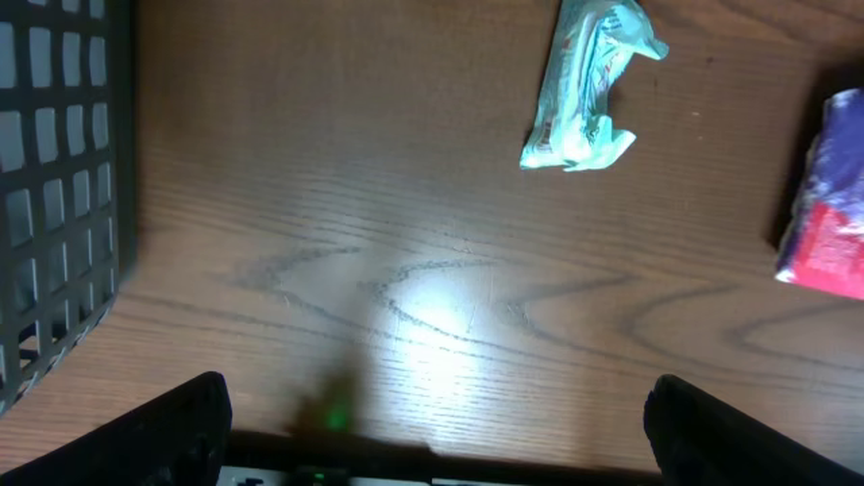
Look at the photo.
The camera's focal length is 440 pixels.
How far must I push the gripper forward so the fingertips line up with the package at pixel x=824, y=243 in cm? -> 20.6 centimeters
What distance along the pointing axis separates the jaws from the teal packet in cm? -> 20.3 centimeters
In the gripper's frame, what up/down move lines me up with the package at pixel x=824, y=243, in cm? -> down: 6.3 centimeters
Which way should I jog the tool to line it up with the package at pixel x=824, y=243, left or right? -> right
